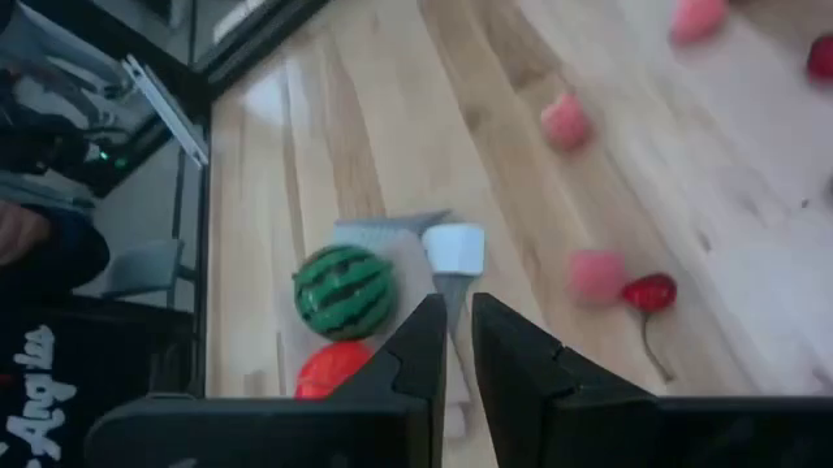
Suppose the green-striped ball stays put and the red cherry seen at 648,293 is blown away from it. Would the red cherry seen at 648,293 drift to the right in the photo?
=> yes
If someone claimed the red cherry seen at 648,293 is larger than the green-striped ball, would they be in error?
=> yes
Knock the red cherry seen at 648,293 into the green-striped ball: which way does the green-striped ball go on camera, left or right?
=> left
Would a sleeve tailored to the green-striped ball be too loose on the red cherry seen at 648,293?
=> yes
